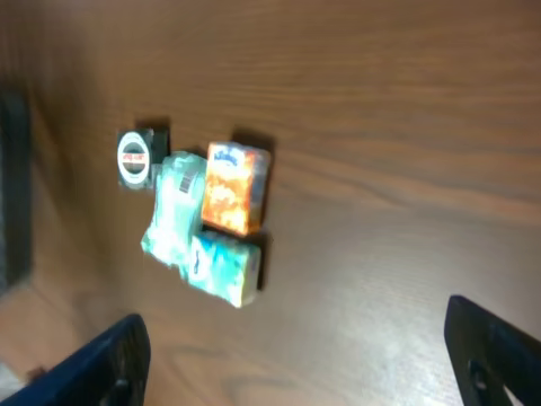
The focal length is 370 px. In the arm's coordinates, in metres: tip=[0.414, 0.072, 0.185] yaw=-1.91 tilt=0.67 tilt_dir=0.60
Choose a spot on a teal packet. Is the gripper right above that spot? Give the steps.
Teal packet: pixel (174, 226)
Spot straight below the gripper: (434, 239)
Offset right in the image ~ -0.237 m
Offset up in the image ~ -0.004 m
Image right, in the arm's axes = (cos(yaw), sin(yaw)) = (cos(-1.91), sin(-1.91)) = (-0.333, -0.943)
Image up, in the arm's axes = (-sin(yaw), cos(yaw)) = (0.943, -0.333)
Move = offset right * image right + offset up * image up = -0.237 * (-0.333, -0.943) + (-0.004) * (0.943, -0.333) = (0.075, 0.225) m
New position = tip + move = (0.414, 0.072) + (0.075, 0.225) = (0.489, 0.297) m
Length of the move = sqrt(0.075**2 + 0.225**2) = 0.237 m
Lined up (within 0.02 m)? 0.237 >= 0.02, so no
